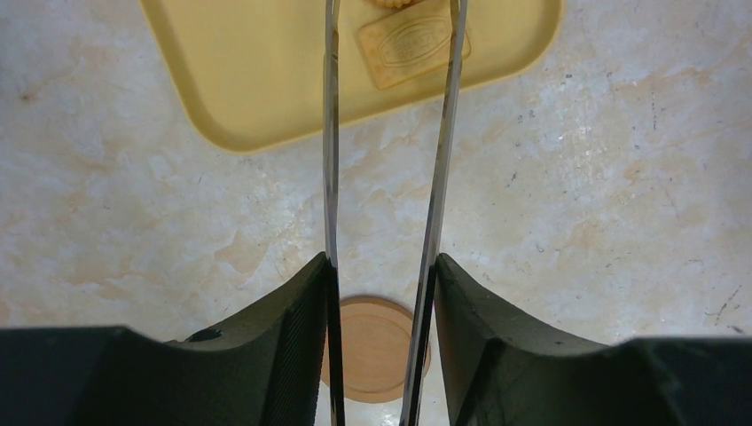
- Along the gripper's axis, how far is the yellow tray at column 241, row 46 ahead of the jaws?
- 13.9 cm
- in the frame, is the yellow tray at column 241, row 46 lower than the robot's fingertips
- no
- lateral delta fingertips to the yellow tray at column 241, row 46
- 8.4 cm to the left
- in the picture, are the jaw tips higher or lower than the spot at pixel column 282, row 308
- higher
